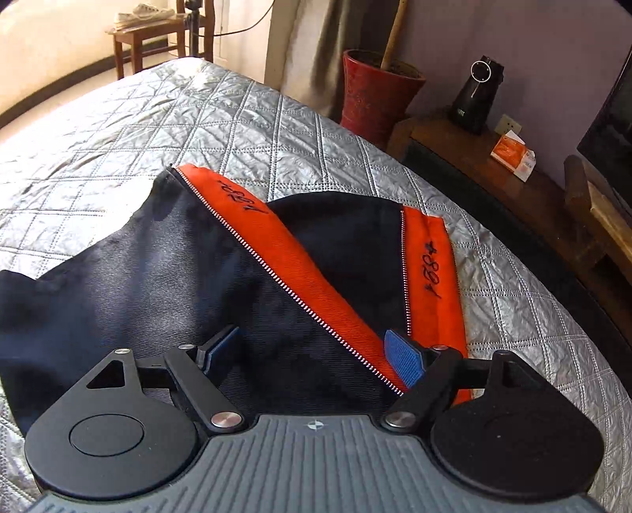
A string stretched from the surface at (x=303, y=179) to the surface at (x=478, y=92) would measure 74.2 centimeters.
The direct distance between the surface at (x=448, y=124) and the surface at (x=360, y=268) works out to 76.3 centimeters.
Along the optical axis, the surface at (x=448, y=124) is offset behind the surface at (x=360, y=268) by 52.8 centimeters.
